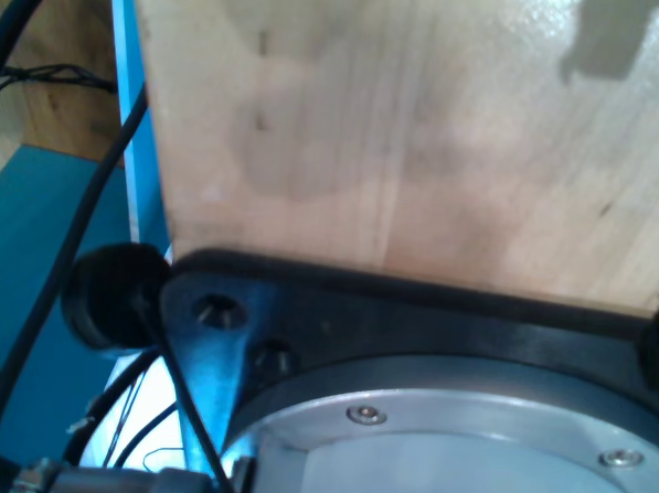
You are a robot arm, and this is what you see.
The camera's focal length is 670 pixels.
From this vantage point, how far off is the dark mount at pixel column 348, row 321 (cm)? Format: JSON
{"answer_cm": 14.1}

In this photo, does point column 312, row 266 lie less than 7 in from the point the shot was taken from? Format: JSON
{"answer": true}

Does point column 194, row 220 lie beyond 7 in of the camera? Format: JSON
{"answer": false}

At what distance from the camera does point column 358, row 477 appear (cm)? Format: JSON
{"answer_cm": 13.6}

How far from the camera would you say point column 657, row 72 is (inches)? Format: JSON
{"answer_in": 3.9}

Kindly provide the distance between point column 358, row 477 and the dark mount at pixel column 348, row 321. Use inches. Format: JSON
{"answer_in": 1.2}

